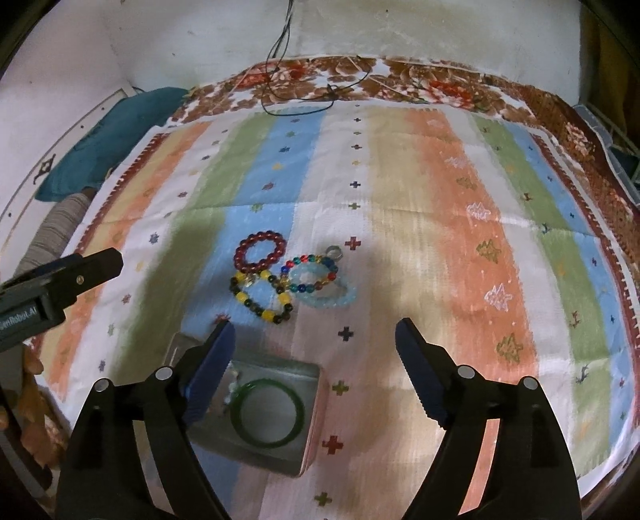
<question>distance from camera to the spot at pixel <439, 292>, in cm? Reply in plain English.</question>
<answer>The z-distance from the camera to the spot at pixel <439, 292> is 25.5 cm.</answer>
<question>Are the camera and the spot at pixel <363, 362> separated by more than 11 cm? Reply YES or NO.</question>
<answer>YES</answer>
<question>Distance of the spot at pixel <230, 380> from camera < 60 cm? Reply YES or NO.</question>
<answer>YES</answer>
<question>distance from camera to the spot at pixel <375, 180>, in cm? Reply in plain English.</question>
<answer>From where the picture was taken, the spot at pixel <375, 180> is about 36.5 cm away.</answer>
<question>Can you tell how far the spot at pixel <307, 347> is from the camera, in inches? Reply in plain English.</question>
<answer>The spot at pixel <307, 347> lies at roughly 9.5 in from the camera.</answer>
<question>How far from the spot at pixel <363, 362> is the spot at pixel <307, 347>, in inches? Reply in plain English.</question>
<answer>The distance separating the spot at pixel <307, 347> and the spot at pixel <363, 362> is roughly 2.3 in.</answer>
